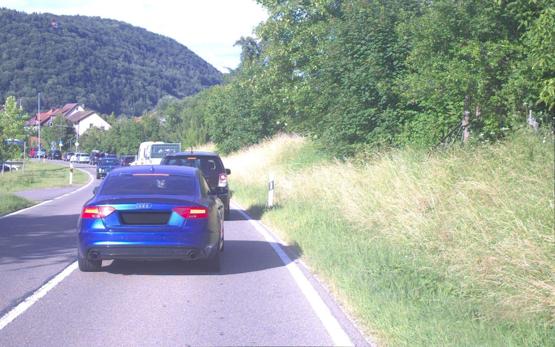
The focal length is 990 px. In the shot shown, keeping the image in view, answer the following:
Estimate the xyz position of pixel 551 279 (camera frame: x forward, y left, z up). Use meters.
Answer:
(9.17, -2.56, -1.01)

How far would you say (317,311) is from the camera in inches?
389

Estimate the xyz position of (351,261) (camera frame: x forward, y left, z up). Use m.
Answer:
(13.13, -1.00, -1.21)

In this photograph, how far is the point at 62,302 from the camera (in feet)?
34.0

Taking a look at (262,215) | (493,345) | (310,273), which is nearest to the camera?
(493,345)

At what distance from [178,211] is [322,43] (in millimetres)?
30085

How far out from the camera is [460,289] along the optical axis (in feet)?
33.6

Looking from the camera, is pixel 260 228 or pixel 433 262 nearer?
pixel 433 262

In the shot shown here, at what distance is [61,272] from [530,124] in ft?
43.1

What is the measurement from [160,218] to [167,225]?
146 millimetres

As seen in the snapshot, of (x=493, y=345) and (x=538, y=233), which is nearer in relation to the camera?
(x=493, y=345)

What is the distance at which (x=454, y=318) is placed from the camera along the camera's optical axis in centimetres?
864

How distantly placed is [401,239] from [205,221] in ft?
14.0

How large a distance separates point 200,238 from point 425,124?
73.9 ft

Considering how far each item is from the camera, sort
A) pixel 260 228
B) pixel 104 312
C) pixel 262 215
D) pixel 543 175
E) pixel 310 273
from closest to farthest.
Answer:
pixel 104 312
pixel 310 273
pixel 543 175
pixel 260 228
pixel 262 215

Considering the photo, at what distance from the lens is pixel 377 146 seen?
35.4 meters

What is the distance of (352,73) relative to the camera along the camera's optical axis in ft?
114

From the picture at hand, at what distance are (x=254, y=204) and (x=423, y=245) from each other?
50.6 feet

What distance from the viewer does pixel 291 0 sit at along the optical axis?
42317 millimetres

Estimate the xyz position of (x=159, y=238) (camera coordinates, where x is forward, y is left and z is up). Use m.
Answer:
(11.76, 1.38, -0.81)

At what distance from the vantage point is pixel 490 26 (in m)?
23.1

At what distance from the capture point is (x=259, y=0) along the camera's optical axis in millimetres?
43335

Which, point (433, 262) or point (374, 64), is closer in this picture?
point (433, 262)
